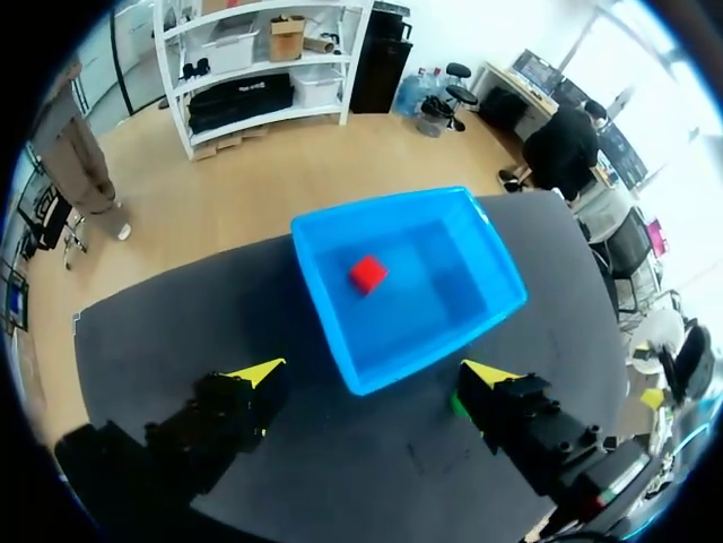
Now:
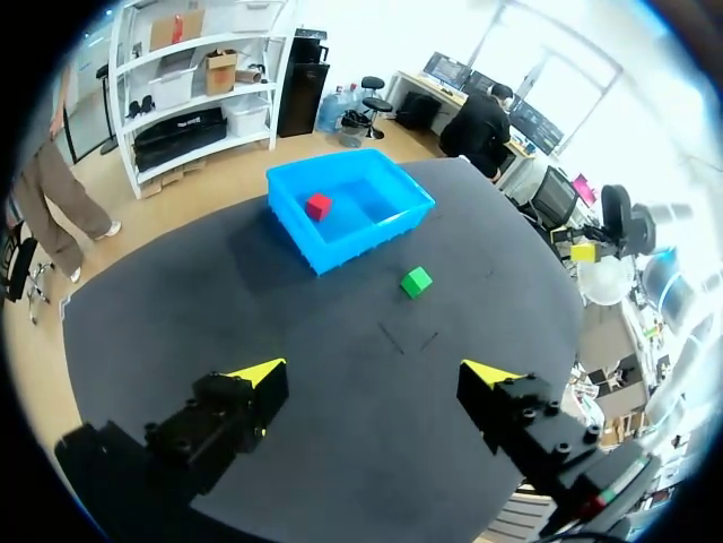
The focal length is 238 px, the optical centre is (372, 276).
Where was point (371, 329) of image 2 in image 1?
[395, 451]
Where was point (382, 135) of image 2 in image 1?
[463, 127]
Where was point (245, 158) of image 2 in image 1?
[312, 131]
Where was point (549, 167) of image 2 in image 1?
[631, 210]
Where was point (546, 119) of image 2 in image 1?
[633, 150]
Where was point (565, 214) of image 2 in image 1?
[634, 262]
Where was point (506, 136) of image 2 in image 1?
[594, 160]
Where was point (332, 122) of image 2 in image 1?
[412, 105]
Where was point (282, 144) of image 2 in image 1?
[354, 121]
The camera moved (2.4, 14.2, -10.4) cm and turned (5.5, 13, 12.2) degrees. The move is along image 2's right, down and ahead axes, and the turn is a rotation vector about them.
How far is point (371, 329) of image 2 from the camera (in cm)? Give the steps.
Same point in image 1: (395, 451)
Lens distortion: too large to triangulate
Depth: about 30.4 cm
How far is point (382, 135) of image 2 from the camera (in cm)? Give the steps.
Same point in image 1: (463, 127)
Lens distortion: too large to triangulate
Depth: about 210.7 cm
